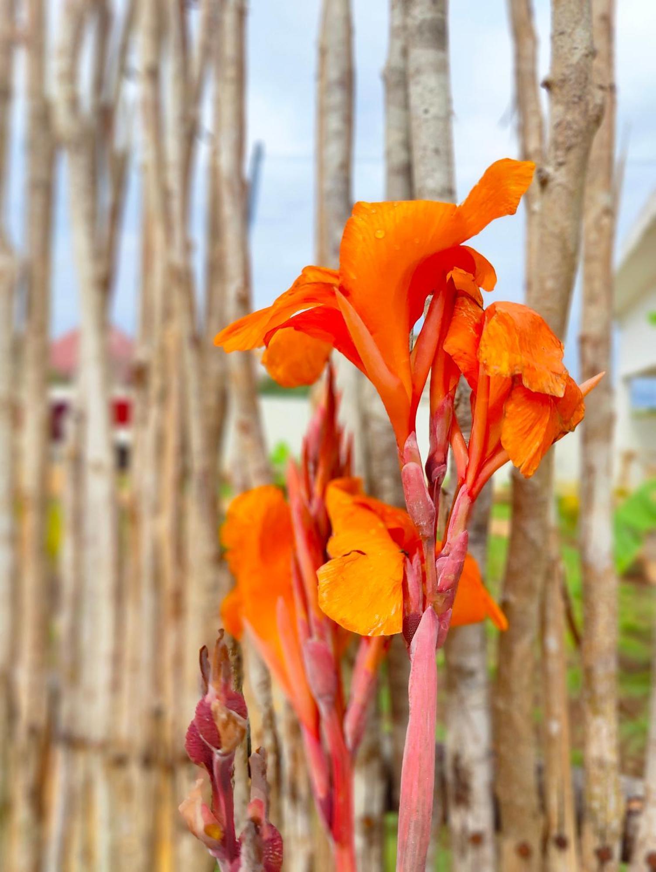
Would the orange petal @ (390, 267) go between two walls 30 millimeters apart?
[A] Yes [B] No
[B] No
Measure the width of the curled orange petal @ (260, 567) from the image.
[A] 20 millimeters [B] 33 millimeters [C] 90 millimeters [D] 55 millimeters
[B] 33 millimeters
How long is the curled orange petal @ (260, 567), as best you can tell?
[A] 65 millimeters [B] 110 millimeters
[B] 110 millimeters
